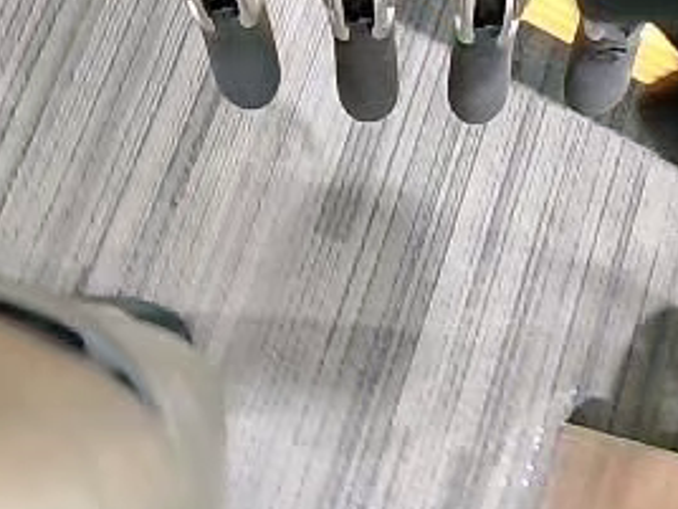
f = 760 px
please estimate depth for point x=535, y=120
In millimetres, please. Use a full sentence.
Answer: The distance between the lens and point x=535, y=120 is 631 mm.
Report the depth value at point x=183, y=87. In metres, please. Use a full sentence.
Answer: From the viewpoint of this photo, point x=183, y=87 is 0.573 m away.
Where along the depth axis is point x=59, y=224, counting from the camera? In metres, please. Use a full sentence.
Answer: The camera sees point x=59, y=224 at a depth of 0.553 m.
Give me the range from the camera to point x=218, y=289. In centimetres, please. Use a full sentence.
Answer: The distance between the lens and point x=218, y=289 is 57.2 cm.
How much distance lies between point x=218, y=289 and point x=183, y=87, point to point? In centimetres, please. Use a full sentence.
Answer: The estimated distance from point x=183, y=87 to point x=218, y=289 is 14.9 cm.
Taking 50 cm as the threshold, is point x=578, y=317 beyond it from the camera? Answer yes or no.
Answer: yes
